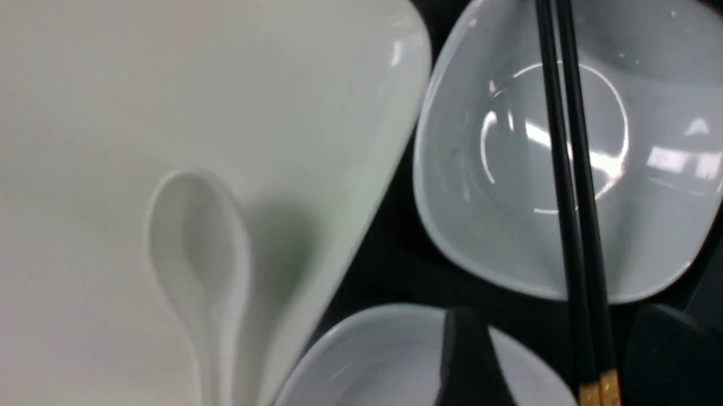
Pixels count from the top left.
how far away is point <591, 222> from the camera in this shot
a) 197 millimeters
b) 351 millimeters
a
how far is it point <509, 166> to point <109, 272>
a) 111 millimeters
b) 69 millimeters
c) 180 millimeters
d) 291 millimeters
c
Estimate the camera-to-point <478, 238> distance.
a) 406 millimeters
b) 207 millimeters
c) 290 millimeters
b
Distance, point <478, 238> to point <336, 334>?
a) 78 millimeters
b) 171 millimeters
a
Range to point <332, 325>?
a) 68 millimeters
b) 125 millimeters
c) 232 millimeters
c
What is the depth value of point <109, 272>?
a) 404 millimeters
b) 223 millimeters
b
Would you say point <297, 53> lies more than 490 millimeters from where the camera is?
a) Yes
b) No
b
